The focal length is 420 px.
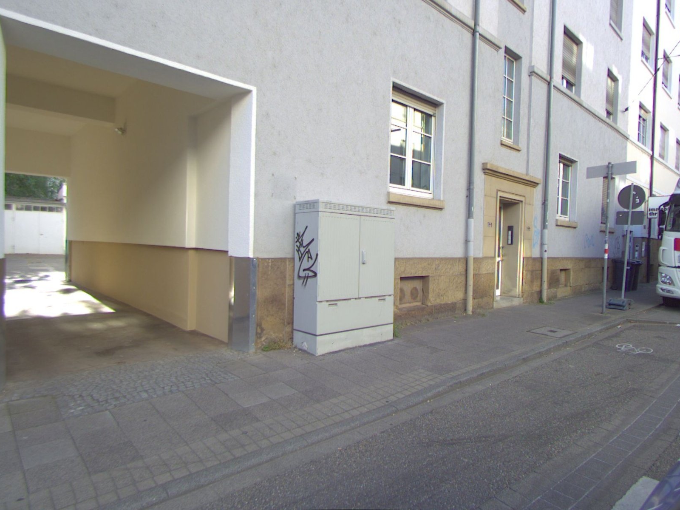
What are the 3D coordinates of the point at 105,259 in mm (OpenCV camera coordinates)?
(-5439, 101, 10001)

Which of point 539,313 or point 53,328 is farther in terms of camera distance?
point 539,313

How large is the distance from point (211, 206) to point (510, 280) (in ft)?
24.1

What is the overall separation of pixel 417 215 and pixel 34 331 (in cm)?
596

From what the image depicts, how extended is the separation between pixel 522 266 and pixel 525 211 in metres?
1.24

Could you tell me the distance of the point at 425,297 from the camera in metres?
7.57

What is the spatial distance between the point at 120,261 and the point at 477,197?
758 cm

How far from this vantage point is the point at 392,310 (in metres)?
5.99

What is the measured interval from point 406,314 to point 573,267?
7528 millimetres

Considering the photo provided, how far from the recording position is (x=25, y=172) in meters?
12.3

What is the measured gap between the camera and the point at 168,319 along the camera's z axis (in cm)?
693

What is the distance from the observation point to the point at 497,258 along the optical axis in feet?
32.4

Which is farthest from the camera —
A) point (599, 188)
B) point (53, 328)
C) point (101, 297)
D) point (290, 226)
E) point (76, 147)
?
point (599, 188)

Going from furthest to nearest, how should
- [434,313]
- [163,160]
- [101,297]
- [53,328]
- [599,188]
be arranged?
[599,188] > [101,297] > [434,313] > [163,160] > [53,328]

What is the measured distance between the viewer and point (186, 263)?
6466 mm

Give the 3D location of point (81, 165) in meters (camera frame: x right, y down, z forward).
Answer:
(-6.88, -2.31, 11.48)

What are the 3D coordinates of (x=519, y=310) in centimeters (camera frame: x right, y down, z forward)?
(381, 112, 882)

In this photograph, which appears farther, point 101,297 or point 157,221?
point 101,297

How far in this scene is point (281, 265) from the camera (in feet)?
17.7

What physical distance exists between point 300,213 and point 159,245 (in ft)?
10.7

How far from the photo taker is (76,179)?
12054mm

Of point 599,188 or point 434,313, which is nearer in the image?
point 434,313

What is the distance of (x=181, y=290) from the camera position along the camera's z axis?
6.62 metres
